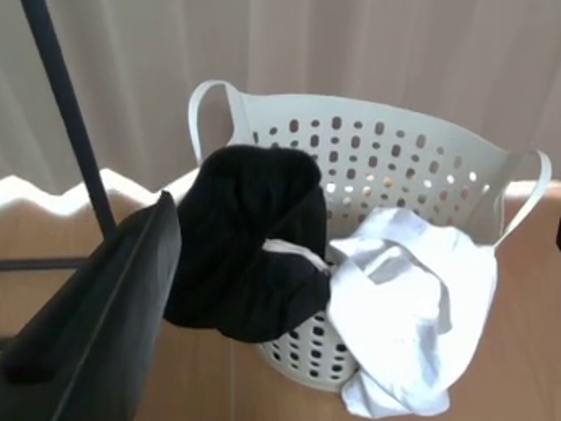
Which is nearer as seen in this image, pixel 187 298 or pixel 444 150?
pixel 187 298

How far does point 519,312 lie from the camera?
37.99 inches

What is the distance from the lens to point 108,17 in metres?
0.84

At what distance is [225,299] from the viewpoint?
1.810 ft

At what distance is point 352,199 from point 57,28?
1.859ft

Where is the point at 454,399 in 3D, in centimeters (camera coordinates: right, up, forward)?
(28.6, -31.0, 83.6)

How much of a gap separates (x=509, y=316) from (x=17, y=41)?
3.173 feet

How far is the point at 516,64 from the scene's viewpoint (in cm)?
95.6

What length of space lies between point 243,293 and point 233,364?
0.37m

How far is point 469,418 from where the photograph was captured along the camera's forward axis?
809 millimetres

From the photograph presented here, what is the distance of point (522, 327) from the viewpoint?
940 millimetres

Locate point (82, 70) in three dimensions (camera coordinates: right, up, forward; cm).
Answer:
(-33.9, 24.0, 97.1)

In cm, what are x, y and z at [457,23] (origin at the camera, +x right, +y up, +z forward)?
(30.2, 31.7, 89.5)

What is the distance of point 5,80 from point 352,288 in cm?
70.1

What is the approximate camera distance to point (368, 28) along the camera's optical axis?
89.0 cm

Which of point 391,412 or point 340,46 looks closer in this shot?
point 391,412

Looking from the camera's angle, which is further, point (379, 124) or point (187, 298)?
point (379, 124)

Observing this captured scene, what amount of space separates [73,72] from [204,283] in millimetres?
570

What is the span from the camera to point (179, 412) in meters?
0.82

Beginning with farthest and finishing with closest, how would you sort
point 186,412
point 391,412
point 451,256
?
1. point 186,412
2. point 391,412
3. point 451,256

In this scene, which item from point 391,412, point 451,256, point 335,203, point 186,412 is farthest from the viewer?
point 335,203

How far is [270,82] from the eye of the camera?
97.2cm

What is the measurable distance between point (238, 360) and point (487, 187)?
0.48 meters
